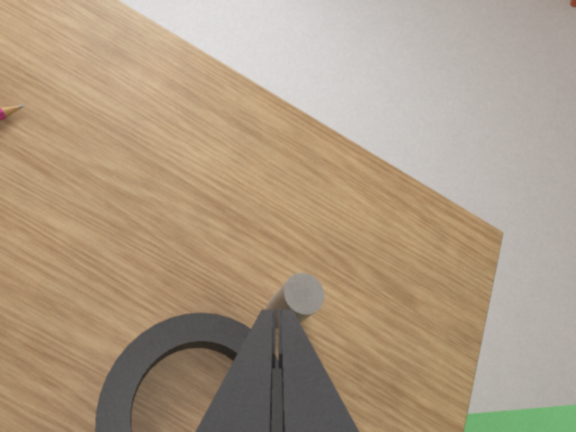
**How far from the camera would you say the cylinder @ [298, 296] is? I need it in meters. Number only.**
0.275

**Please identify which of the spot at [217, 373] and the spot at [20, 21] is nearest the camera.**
spot at [217, 373]

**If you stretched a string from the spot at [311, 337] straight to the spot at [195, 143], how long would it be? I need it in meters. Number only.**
0.185

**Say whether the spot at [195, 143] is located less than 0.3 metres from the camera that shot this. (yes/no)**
no

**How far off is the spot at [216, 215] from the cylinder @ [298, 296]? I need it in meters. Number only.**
0.102

